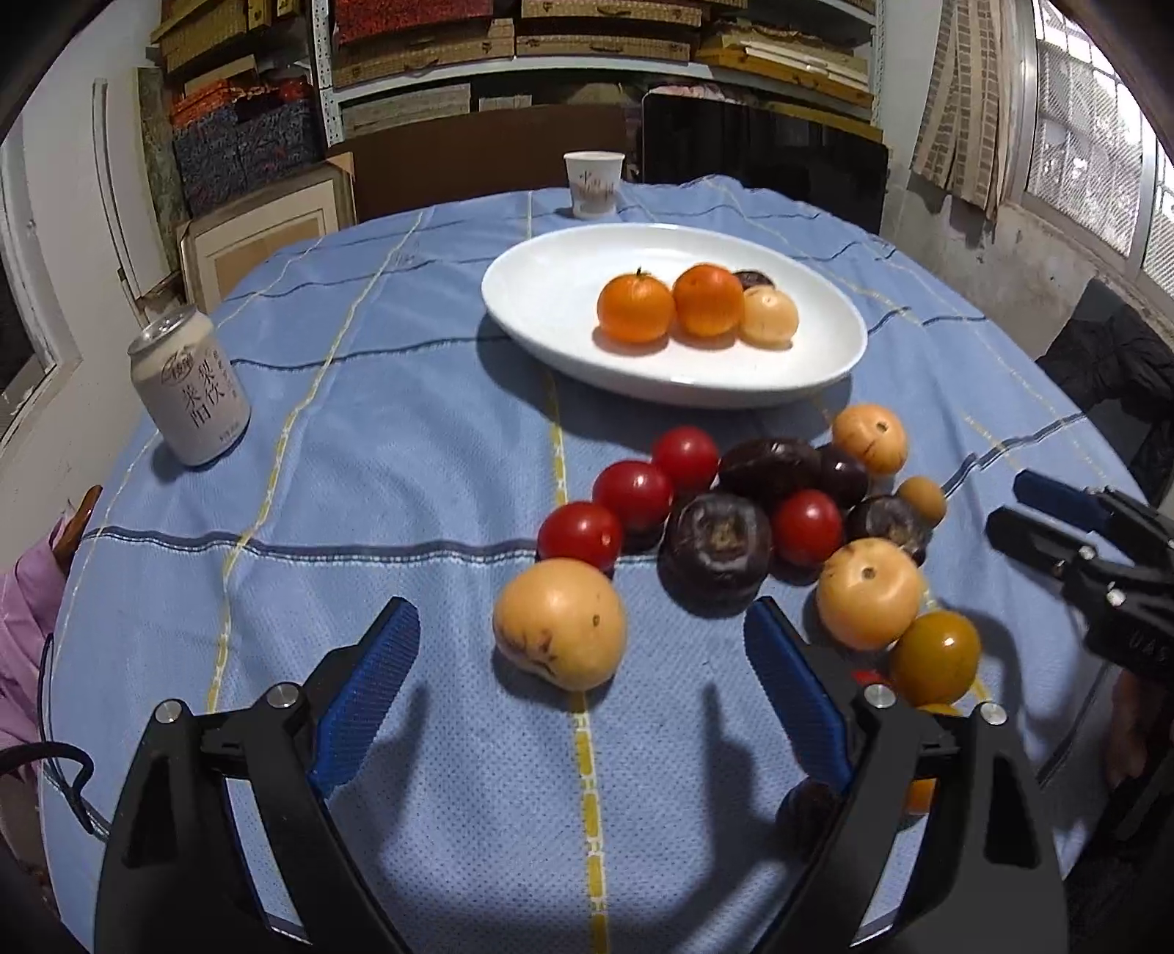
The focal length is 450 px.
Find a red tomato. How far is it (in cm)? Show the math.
Position in the image: (585, 531)
Edge pixels: (541, 525), (622, 542)
Apparent size = √((622 - 541)² + (542 - 525)²) = 83 px
True size ≈ 2.9 cm
Distance = focal length · true size / apparent size = 450 · 2.9 / 83 = 15.7 cm
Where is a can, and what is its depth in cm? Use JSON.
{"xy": [205, 412], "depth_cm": 19.5}
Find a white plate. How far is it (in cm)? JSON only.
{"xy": [540, 289], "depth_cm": 29.9}
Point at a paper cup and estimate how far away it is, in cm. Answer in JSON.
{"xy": [593, 173], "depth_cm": 43.4}
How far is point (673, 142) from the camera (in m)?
1.03
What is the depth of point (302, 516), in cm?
18.6
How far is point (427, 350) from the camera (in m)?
0.28
